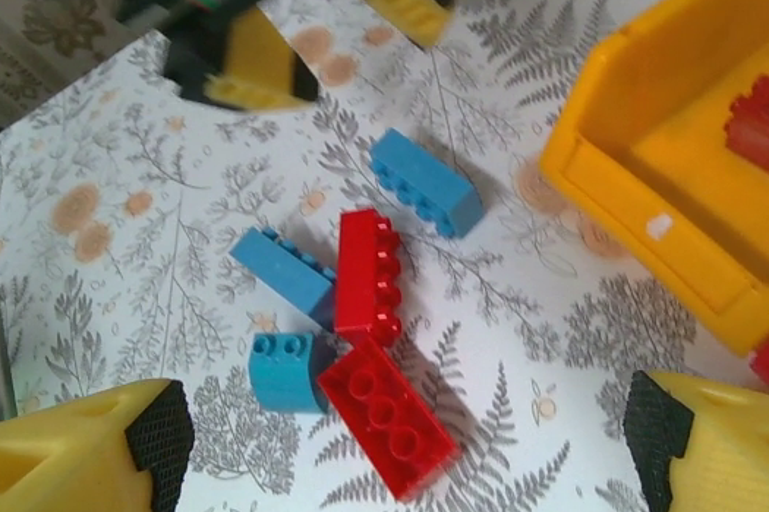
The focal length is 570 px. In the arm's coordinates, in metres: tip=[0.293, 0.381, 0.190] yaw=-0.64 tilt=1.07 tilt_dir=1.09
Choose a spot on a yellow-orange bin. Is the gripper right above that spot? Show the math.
Yellow-orange bin: at (705, 171)
Where the gripper would land: (526, 508)
Error right in the picture ≈ 0.108 m
Error up in the picture ≈ 0.140 m
Picture right, in the arm's axes = (cos(yaw), sin(yaw)) = (cos(-0.64), sin(-0.64)) = (0.802, -0.597)
Picture up, in the arm's axes = (-sin(yaw), cos(yaw)) = (0.597, 0.802)
Move = error right × picture right + error up × picture up = 0.108 × (0.802, -0.597) + 0.140 × (0.597, 0.802) = (0.170, 0.048) m
Target = tip + move = (0.293, 0.381) + (0.170, 0.048) = (0.463, 0.429) m
Distance to move = √(0.170² + 0.048²) = 0.177 m
Lined up (within 0.02 m)? 0.177 ≥ 0.02, so no
